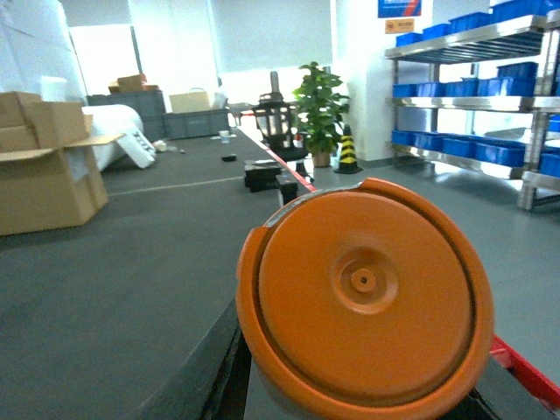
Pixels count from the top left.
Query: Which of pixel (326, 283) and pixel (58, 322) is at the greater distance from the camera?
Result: Pixel (58, 322).
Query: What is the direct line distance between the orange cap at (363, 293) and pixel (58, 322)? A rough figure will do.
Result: 29 in.
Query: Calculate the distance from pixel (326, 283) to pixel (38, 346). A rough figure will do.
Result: 27 in.
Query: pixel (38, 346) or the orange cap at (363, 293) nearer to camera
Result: The orange cap at (363, 293).
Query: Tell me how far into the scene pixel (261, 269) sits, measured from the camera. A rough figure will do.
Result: 3 in.
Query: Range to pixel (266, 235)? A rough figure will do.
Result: 3 in.
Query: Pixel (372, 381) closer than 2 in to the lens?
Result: No.
